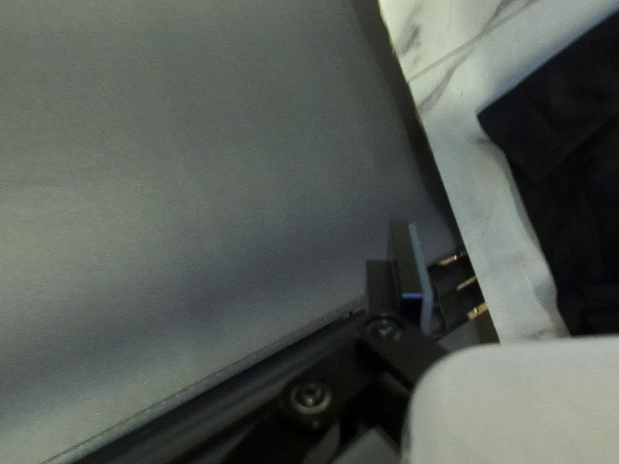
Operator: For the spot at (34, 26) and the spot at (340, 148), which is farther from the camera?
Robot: the spot at (340, 148)
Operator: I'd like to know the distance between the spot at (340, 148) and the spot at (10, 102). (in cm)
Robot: 17.5 cm
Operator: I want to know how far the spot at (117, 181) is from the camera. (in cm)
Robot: 22.9 cm
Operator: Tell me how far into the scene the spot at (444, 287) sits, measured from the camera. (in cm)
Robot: 31.6 cm
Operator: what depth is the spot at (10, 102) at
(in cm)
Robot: 21.7 cm
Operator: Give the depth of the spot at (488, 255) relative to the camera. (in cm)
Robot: 29.9 cm
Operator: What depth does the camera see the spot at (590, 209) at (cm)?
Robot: 23.5 cm
